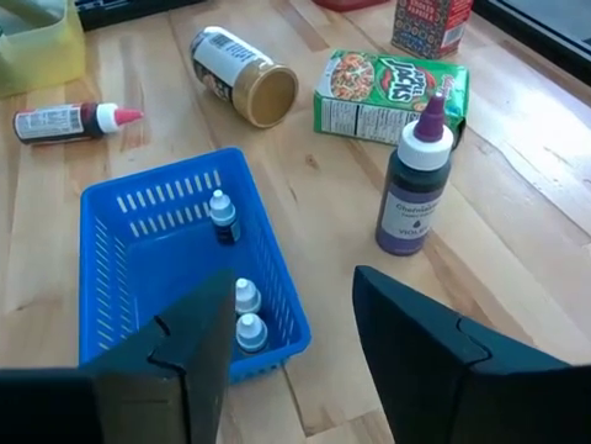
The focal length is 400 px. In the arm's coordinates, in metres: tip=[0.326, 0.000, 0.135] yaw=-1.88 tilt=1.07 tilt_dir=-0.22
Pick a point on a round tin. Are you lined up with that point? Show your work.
Round tin: at (241, 75)
Where the gripper would land if lowered straight down: (325, 422)
Offset right in the image ~ -0.047 m
Offset up in the image ~ 0.264 m
Image right, in the arm's axes = (cos(yaw), sin(yaw)) = (cos(-1.88), sin(-1.88)) = (-0.304, -0.953)
Image up, in the arm's axes = (-sin(yaw), cos(yaw)) = (0.953, -0.304)
Move = offset right * image right + offset up * image up = -0.047 * (-0.304, -0.953) + 0.264 * (0.953, -0.304) = (0.266, -0.035) m
Goal = tip + move = (0.326, 0.000) + (0.266, -0.035) = (0.592, -0.035) m
Length of the move = sqrt(0.266**2 + (-0.035)**2) = 0.268 m
Lined up (within 0.02 m)? 0.268 >= 0.02, so no
